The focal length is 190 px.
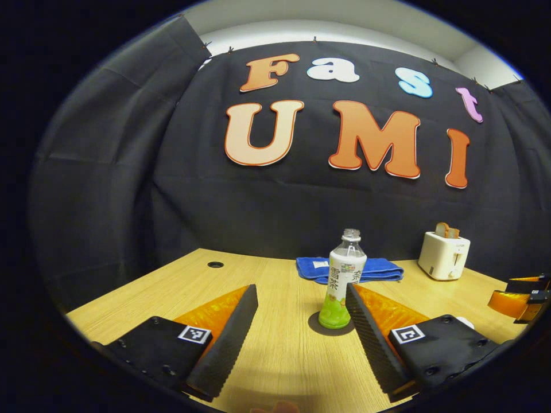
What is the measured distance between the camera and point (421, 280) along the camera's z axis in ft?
1.357

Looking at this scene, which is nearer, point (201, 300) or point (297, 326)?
point (297, 326)

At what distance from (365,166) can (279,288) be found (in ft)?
1.805

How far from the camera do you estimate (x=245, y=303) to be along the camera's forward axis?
0.116 meters

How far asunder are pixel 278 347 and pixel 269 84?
996 mm

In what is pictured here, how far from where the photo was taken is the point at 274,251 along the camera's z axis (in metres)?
0.676

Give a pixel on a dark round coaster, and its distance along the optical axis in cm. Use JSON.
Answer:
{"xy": [315, 323], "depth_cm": 28.6}

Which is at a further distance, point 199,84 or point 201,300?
point 199,84

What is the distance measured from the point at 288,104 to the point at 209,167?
42.6 centimetres

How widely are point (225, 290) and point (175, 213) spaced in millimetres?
453

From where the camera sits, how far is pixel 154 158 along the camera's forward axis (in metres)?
0.643

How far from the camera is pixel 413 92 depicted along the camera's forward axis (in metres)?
0.513

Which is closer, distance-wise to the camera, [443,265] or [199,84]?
[443,265]

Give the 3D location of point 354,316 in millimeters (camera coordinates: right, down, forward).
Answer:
(55, 93, 103)

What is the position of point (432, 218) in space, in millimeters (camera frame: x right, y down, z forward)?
(616, 53, 530)

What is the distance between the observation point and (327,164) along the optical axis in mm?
623

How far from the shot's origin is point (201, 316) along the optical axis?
0.298 feet

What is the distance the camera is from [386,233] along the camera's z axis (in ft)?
1.967

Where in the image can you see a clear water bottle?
(343, 280)
